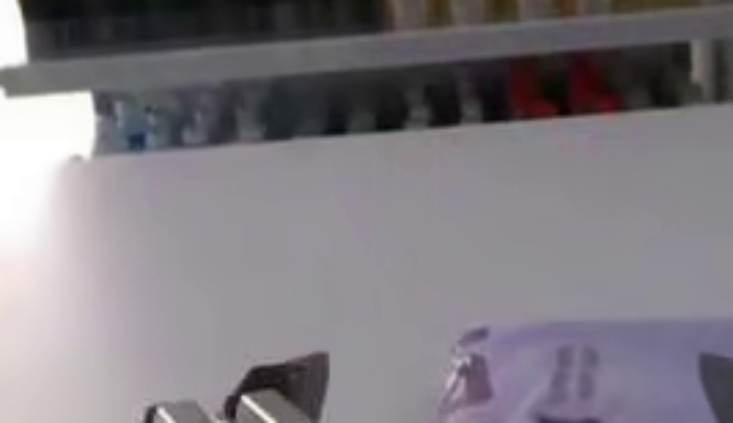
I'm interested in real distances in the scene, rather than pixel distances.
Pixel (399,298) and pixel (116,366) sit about 0.11 m from each other.
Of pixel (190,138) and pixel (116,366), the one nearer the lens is pixel (116,366).
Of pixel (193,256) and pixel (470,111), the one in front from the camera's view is pixel (193,256).
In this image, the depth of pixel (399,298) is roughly 0.38 m.
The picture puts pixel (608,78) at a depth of 1.24 m.
